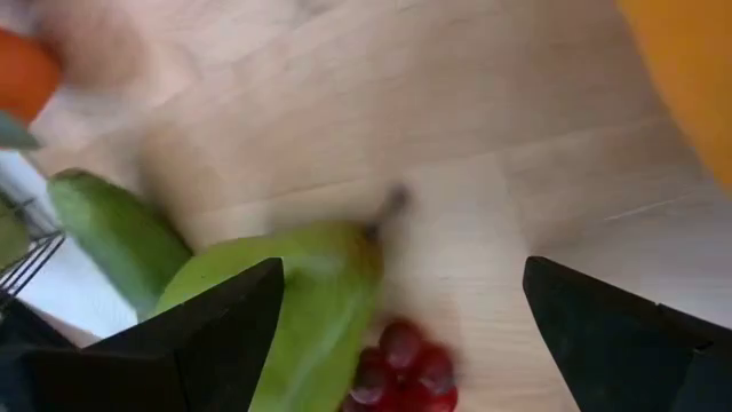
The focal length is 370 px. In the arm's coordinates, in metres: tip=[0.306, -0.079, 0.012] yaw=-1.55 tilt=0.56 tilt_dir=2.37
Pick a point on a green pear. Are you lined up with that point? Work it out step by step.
Green pear: pixel (328, 251)
Where the gripper would land: (421, 230)
Gap right in the image ≈ -0.024 m
Gap up in the image ≈ -0.003 m
Image right, in the arm's axes = (cos(yaw), sin(yaw)) = (cos(-1.55), sin(-1.55)) = (0.021, -1.000)
Image up, in the arm's axes = (-sin(yaw), cos(yaw)) = (1.000, 0.021)
Move = gap right × image right + gap up × image up = -0.024 × (0.021, -1.000) + (-0.003) × (1.000, 0.021) = (-0.004, 0.024) m
New position = tip + move = (0.306, -0.079) + (-0.004, 0.024) = (0.302, -0.055) m
Distance to move = √((-0.004)² + 0.024²) = 0.024 m
Lined up (within 0.02 m)? 0.024 ≥ 0.02, so no
